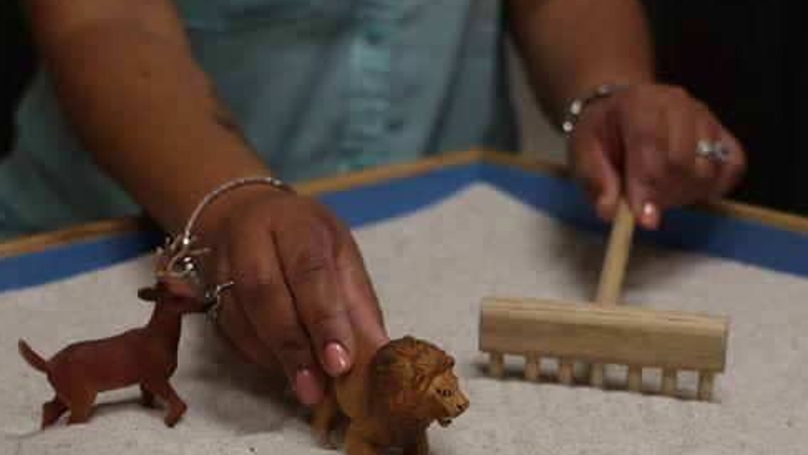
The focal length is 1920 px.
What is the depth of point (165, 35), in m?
1.05
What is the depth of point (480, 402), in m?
0.92
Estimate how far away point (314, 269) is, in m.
0.86
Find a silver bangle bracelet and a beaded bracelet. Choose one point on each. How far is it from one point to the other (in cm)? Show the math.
Silver bangle bracelet: at (191, 238), depth ~ 93.7 cm
Beaded bracelet: at (586, 102), depth ~ 114.2 cm
Offset in the image plane ~ 22.5 cm
Depth offset = 114.2 - 93.7 = 20.5 cm
Distance = sqrt(offset in the image plane**2 + depth offset**2) = sqrt(22.5**2 + 20.5**2) = 30.4 cm
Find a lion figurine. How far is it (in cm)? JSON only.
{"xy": [390, 406], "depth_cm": 81.6}
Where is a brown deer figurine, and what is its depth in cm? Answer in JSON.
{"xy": [126, 347], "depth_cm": 86.2}
